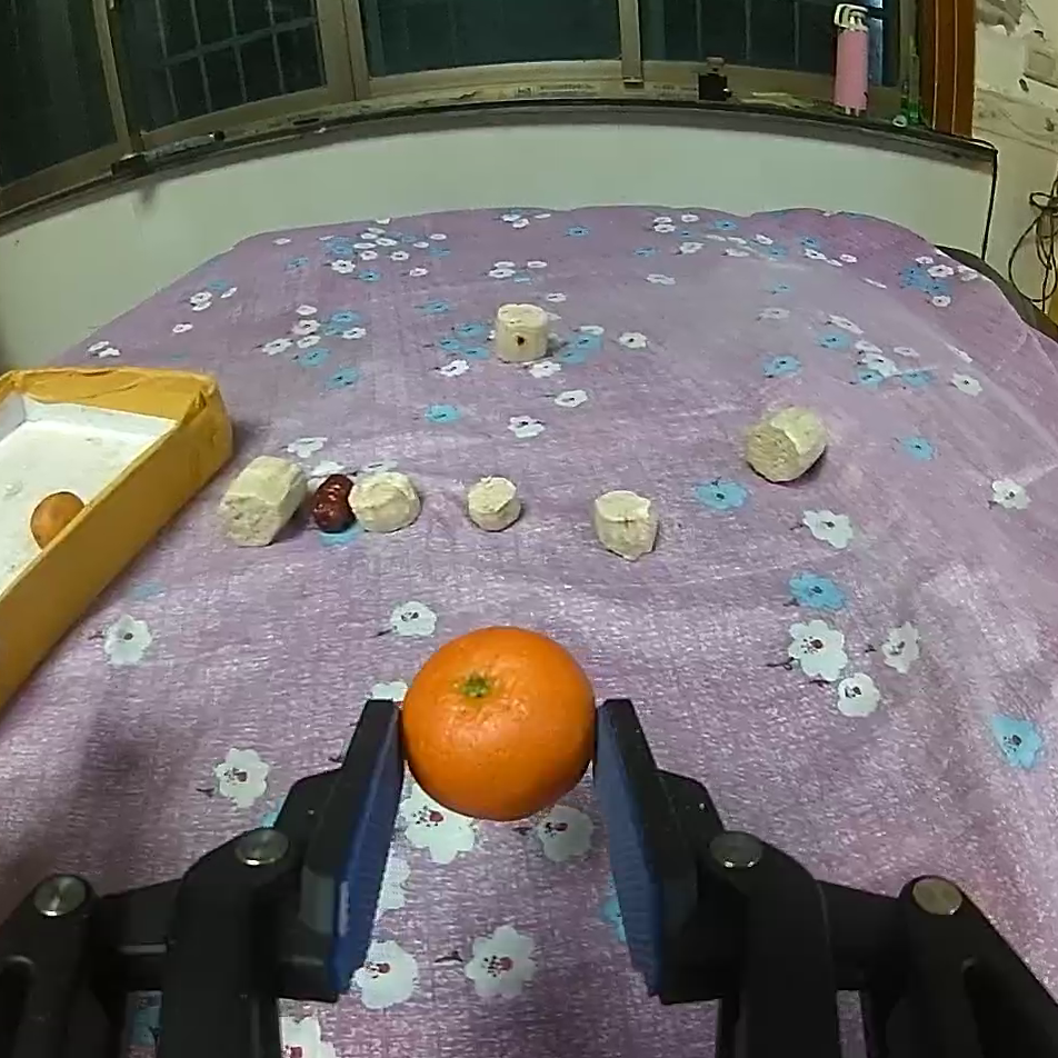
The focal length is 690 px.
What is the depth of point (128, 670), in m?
0.231
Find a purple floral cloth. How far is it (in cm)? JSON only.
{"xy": [1010, 651], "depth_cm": 18.7}
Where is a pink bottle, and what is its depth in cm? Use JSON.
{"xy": [849, 45], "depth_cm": 88.2}
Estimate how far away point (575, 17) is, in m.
1.073
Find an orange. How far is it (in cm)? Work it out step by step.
Location: (498, 711)
Endpoints: (401, 723), (594, 723)
Size in pixels = 594 − 401 = 193 px
Actual size ≈ 3.0 cm
Depth = focal length × actual size ÷ size in pixels = 690 × 3.0 ÷ 193 = 10.7 cm
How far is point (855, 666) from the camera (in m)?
0.208
